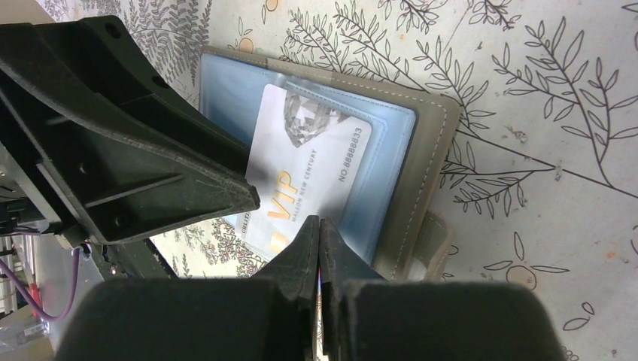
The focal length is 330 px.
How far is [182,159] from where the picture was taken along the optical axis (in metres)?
0.14

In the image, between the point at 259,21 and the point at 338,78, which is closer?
the point at 338,78

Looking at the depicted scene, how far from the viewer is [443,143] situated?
0.12 meters

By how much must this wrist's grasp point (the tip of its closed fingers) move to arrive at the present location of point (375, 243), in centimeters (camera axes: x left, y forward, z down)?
(-2.3, -1.5, 0.6)

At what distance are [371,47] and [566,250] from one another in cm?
10.1

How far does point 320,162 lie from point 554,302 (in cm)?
9.8

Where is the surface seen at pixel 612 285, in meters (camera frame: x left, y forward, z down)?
(-0.085, 0.094, 0.029)

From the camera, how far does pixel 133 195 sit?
0.16 meters

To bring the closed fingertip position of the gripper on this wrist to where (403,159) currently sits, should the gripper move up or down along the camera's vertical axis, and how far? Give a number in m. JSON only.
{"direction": "up", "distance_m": 0.028}

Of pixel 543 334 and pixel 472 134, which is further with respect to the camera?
pixel 472 134

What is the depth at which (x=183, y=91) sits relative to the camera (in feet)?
0.76

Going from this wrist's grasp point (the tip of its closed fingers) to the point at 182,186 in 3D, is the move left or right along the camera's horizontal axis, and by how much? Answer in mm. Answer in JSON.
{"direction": "left", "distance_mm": 64}

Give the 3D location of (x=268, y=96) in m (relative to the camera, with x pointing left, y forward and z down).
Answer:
(0.025, 0.152, -0.041)

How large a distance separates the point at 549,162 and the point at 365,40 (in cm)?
8.3

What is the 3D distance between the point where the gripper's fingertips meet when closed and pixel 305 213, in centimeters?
1.0

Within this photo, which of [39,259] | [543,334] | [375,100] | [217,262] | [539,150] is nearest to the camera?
[543,334]

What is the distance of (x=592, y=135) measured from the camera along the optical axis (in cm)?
9.3

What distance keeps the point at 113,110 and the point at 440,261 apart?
0.485 ft

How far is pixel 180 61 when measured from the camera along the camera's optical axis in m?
0.23

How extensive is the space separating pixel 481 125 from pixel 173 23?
0.22 meters

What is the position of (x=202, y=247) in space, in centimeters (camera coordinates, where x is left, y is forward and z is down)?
(8.9, 24.2, 4.7)

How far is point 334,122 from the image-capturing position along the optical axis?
13.6cm

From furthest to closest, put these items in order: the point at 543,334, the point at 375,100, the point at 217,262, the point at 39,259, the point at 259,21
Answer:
the point at 39,259 → the point at 217,262 → the point at 259,21 → the point at 375,100 → the point at 543,334

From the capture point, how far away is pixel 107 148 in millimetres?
143

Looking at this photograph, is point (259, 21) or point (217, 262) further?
point (217, 262)

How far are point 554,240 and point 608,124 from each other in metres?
0.04

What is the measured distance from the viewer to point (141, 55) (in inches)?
6.80
